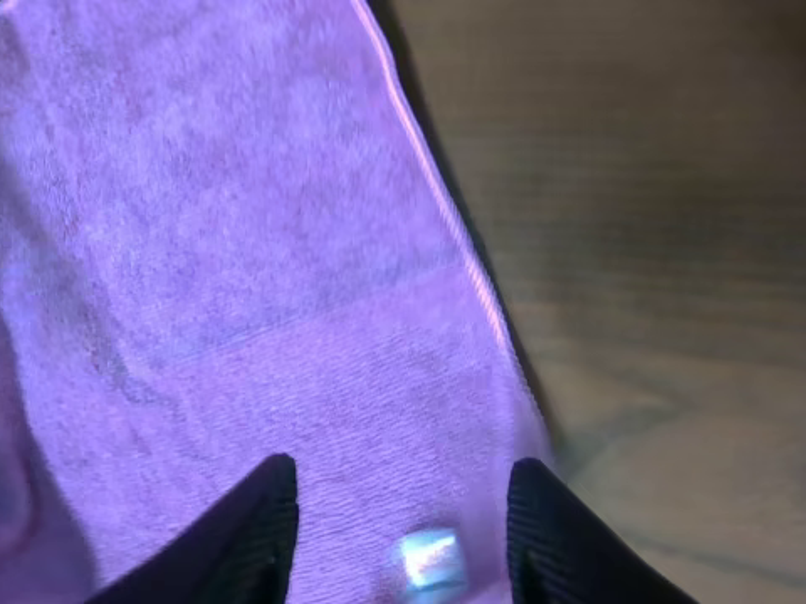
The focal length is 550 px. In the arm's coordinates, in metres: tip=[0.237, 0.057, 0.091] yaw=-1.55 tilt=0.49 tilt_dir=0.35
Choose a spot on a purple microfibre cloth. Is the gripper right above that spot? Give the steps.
Purple microfibre cloth: pixel (180, 291)
Going straight down, the gripper lands at: (451, 407)
Gap right in the image ≈ -0.108 m
Gap up in the image ≈ 0.043 m
Image right, in the arm's axes = (cos(yaw), sin(yaw)) = (cos(-1.55), sin(-1.55)) = (0.021, -1.000)
Image up, in the arm's axes = (-sin(yaw), cos(yaw)) = (1.000, 0.021)
Move = gap right · image right + gap up · image up = -0.108 · (0.021, -1.000) + 0.043 · (1.000, 0.021) = (0.041, 0.109) m
Target = tip + move = (0.237, 0.057) + (0.041, 0.109) = (0.278, 0.166) m
Length of the move = √(0.041² + 0.109²) = 0.116 m
Lined up (within 0.02 m)? 0.116 ≥ 0.02, so no
